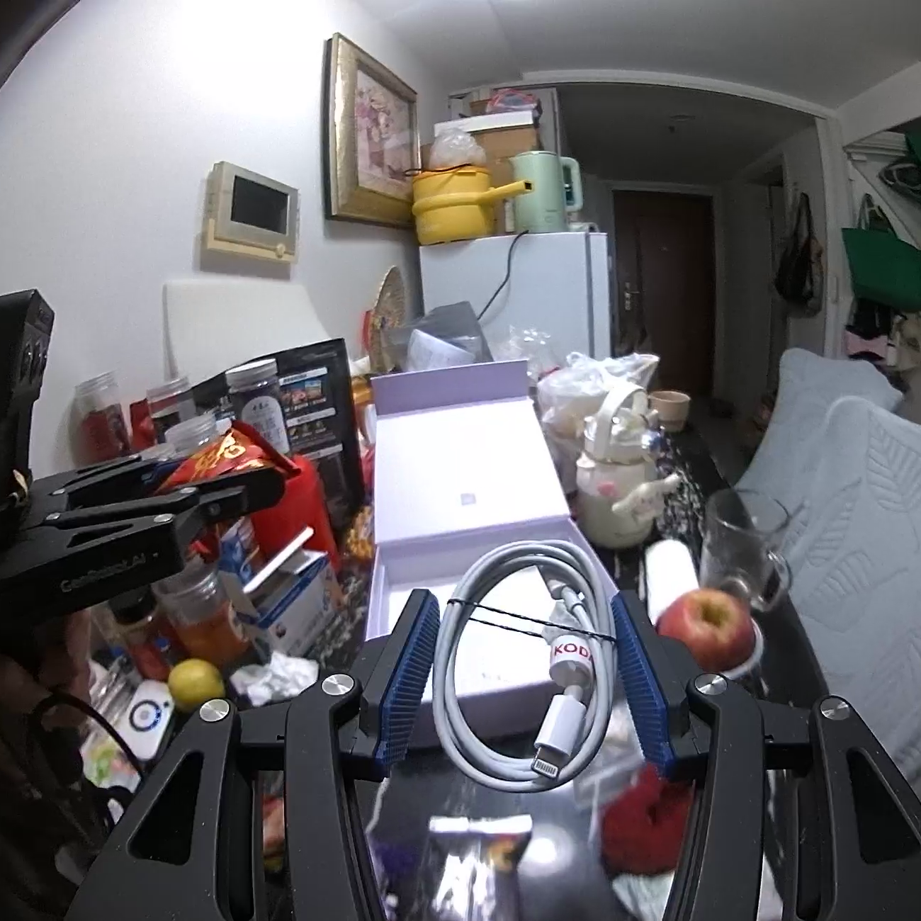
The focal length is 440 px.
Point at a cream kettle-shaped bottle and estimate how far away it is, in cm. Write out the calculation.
Position in the image: (622, 490)
Opposite edges: (626, 382), (629, 546)
Size in the image = √((629 - 626)² + (546 - 382)²) = 164 px
True size ≈ 19.3 cm
Depth = focal length × true size / size in the image = 440 × 19.3 / 164 = 51.8 cm
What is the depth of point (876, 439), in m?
0.418
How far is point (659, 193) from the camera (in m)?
3.083
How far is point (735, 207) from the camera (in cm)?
275.0
